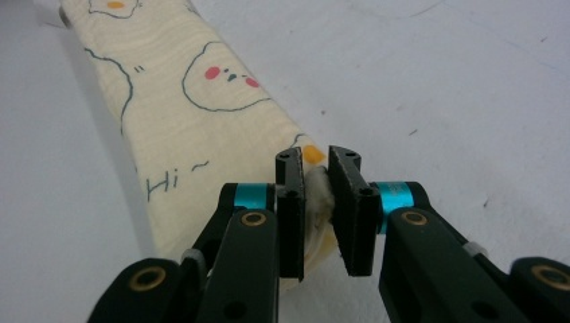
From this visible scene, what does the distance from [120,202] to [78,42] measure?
14.2cm

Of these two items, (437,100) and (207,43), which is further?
(207,43)

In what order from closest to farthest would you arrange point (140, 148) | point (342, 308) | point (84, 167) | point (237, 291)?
point (237, 291) < point (342, 308) < point (140, 148) < point (84, 167)

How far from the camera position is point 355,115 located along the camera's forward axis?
0.147 m

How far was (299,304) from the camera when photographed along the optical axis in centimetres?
11.4

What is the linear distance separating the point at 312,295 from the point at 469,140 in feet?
0.322

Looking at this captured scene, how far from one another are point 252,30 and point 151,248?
14.1 centimetres

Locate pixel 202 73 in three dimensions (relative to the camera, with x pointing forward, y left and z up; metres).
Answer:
(0.161, 0.045, 0.049)

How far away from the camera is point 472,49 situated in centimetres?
15.4

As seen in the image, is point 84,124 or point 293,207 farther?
point 84,124

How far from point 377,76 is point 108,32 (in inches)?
6.70

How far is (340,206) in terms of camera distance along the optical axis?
88mm

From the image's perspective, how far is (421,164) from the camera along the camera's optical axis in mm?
131

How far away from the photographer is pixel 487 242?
113mm

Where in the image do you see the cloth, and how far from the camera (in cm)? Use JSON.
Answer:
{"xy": [195, 94], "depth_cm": 15.2}

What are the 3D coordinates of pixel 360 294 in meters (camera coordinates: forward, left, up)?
(0.112, -0.030, -0.051)

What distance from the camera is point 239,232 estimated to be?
6.4cm

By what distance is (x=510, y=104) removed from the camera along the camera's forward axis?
137 millimetres
